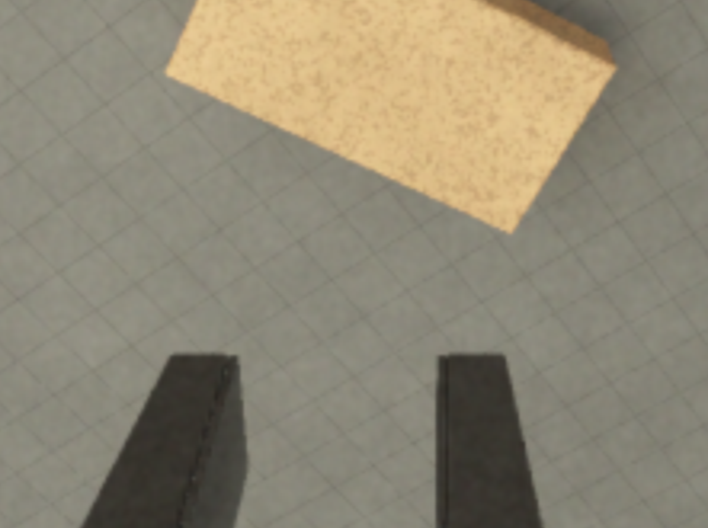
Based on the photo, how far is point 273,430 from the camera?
35.6cm

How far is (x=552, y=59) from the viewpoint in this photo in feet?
0.850

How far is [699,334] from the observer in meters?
0.325

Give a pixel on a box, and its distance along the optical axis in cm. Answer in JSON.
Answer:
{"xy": [389, 52], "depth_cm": 26.2}

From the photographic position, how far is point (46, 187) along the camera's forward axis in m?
0.315

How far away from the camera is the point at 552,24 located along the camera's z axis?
265 millimetres

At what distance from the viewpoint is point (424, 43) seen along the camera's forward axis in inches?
10.23
